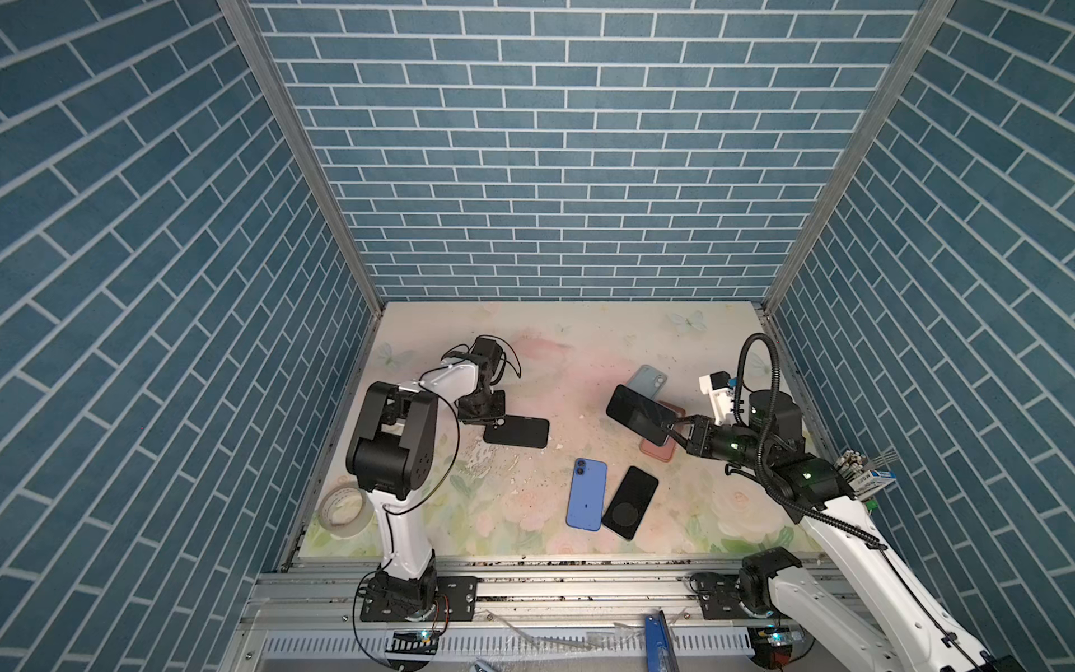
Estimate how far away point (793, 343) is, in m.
1.17
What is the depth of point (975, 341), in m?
0.66
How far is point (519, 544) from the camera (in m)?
0.82
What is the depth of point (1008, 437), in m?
0.61
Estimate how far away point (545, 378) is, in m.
1.07
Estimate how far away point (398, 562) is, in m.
0.61
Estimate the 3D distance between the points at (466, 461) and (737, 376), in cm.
60.1
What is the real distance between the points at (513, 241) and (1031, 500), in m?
1.06
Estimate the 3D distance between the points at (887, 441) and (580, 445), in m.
0.63
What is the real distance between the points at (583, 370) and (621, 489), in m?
0.32
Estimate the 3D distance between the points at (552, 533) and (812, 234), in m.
0.97
